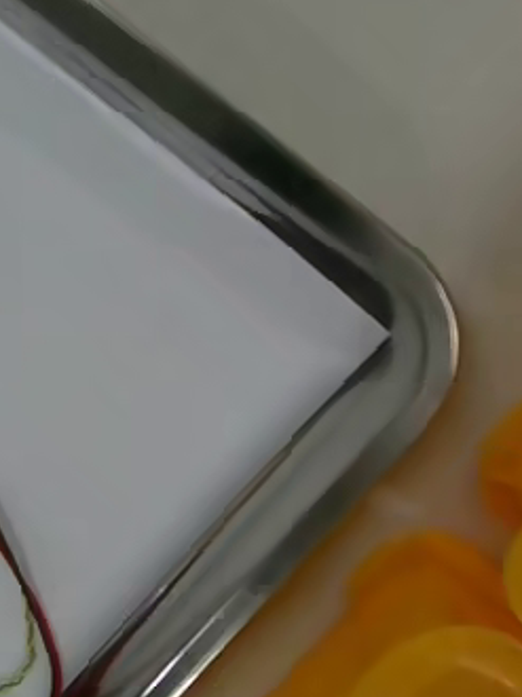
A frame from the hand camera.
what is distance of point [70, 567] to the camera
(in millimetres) approximately 296 mm
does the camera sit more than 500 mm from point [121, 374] nope
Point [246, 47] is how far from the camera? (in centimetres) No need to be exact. approximately 24 cm
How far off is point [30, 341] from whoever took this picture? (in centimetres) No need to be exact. approximately 27 cm
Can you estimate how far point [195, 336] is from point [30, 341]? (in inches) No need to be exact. approximately 2 in
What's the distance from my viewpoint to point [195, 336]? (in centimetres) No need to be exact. approximately 27 cm
